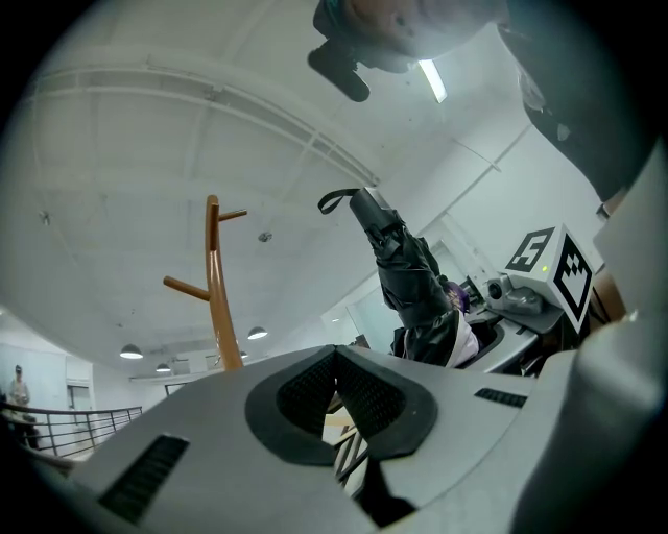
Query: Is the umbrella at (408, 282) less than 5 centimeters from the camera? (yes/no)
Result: No.
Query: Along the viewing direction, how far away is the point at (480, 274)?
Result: Approximately 283.7 centimeters.
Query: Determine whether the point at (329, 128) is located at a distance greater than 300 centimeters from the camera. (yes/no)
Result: No.
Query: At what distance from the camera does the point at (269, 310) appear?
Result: Approximately 484.0 centimeters.
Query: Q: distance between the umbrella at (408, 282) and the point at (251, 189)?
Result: Approximately 259.1 centimeters.
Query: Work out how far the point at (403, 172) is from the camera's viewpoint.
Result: Approximately 251.2 centimeters.
